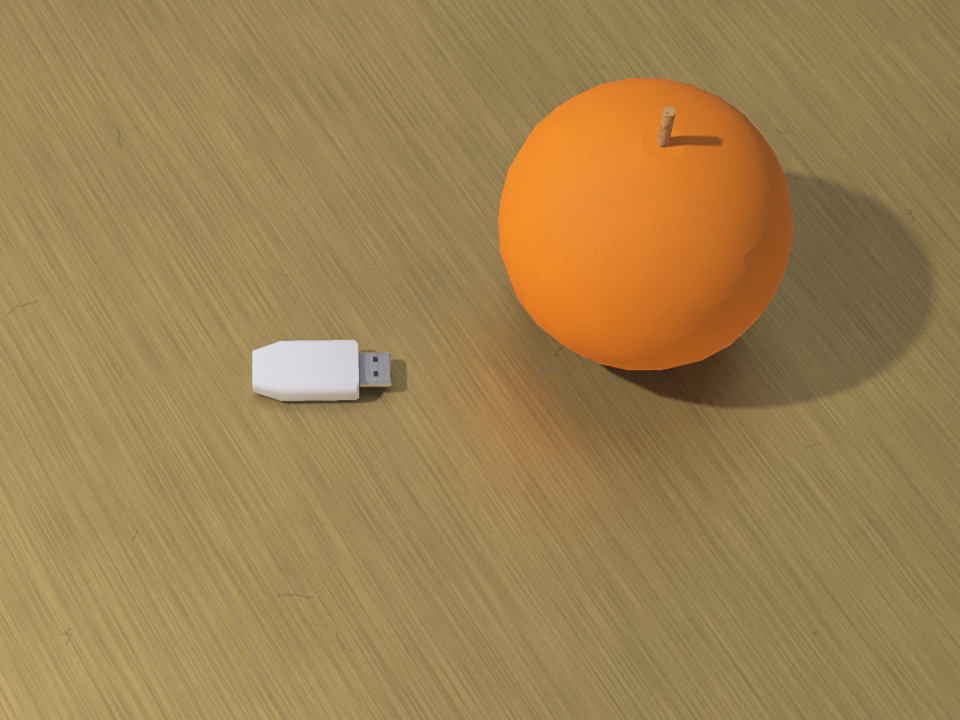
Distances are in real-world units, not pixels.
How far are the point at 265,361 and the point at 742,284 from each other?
0.339ft

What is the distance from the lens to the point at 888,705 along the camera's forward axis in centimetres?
43.4

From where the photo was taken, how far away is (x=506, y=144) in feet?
1.65

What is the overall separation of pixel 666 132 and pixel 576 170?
20mm

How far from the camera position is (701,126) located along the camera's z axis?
438 millimetres

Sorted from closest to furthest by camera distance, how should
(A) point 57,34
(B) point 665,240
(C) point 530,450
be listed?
1. (B) point 665,240
2. (C) point 530,450
3. (A) point 57,34

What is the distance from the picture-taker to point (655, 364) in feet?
1.48

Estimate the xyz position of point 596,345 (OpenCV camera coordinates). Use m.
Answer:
(0.024, -0.003, 0.444)

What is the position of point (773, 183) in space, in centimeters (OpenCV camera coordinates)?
(6.0, -3.6, 44.2)

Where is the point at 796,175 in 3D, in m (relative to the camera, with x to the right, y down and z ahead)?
(0.074, -0.043, 0.503)

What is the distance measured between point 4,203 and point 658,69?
0.16m

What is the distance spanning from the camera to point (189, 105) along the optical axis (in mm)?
503

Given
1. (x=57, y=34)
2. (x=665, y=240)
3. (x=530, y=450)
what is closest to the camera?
(x=665, y=240)

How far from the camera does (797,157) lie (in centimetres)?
50.6

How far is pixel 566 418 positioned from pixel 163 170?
111 mm

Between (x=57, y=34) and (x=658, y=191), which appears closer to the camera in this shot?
(x=658, y=191)

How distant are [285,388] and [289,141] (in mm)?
70

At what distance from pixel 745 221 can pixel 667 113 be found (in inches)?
1.10

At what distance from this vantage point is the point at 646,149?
0.43m

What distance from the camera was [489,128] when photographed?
1.657 ft

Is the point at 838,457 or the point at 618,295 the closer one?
the point at 618,295

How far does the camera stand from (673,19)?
20.71 inches
